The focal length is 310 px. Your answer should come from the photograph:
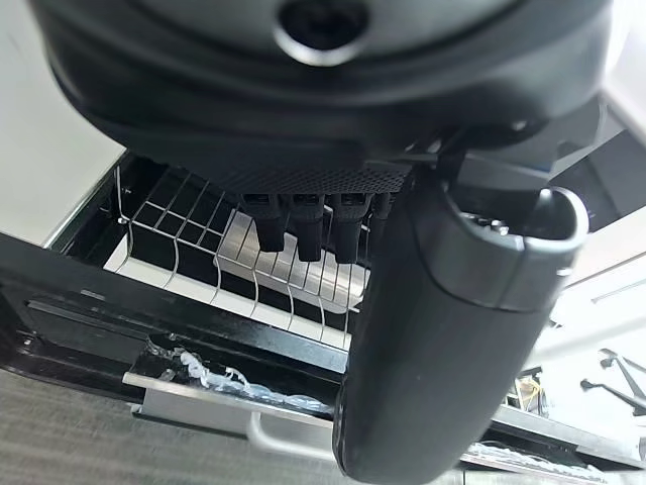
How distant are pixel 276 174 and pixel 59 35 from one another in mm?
44

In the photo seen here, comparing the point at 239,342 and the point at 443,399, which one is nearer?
the point at 443,399

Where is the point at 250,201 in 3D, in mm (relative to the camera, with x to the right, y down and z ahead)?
(-34, -21, 121)

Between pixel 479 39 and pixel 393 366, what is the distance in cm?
5.9

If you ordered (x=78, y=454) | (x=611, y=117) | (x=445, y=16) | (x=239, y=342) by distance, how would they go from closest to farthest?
(x=445, y=16) → (x=239, y=342) → (x=611, y=117) → (x=78, y=454)

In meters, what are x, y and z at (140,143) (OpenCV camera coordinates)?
(-0.040, -0.022, 0.062)

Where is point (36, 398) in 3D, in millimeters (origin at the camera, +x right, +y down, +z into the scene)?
(-499, 238, 500)

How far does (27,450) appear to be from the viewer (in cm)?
46.6

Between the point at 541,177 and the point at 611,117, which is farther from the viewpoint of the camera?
the point at 611,117

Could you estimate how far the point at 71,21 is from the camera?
43 mm

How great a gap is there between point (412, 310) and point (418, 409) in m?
0.027

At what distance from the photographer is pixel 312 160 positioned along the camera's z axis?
61 mm

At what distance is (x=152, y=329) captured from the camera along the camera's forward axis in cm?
13.9

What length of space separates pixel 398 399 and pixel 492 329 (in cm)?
2.7

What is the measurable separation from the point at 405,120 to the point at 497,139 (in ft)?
0.050

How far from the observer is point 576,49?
0.042m

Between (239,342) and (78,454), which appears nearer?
(239,342)

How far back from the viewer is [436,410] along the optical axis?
0.069 metres

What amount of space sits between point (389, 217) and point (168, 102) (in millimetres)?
45

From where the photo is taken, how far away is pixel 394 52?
4.3 cm

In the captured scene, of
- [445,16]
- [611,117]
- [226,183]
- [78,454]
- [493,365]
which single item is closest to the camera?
[445,16]

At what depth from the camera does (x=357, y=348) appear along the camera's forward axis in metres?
0.076

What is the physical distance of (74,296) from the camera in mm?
124
